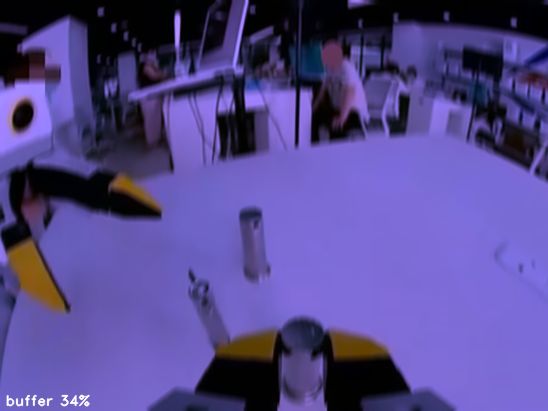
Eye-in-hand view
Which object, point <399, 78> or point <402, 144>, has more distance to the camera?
Point <399, 78>

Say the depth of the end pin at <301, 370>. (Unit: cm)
11 cm

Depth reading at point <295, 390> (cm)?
13 cm

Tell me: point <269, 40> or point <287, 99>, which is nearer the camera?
Point <287, 99>

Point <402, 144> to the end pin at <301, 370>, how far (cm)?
64 cm

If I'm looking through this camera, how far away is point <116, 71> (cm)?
376 cm

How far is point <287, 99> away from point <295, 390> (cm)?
205 cm

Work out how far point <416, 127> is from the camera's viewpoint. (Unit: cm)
289 cm

